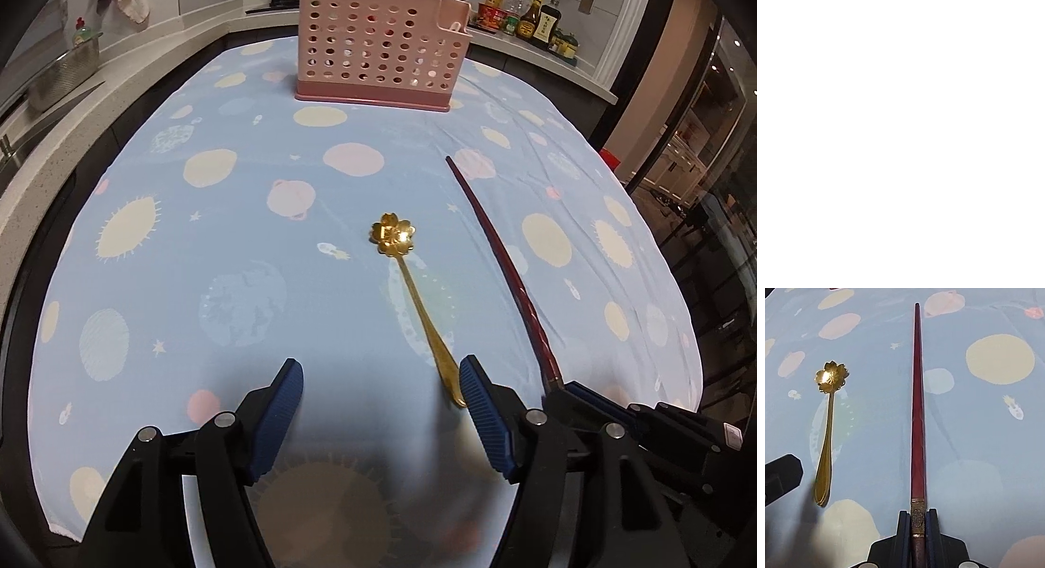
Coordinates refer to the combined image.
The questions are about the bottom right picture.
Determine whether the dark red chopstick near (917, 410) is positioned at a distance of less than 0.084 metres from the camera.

no

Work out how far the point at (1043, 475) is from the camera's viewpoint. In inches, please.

4.8 inches

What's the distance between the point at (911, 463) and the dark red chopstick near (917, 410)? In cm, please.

3.7 centimetres

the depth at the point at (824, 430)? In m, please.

0.179 metres

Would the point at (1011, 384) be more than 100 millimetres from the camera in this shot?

yes

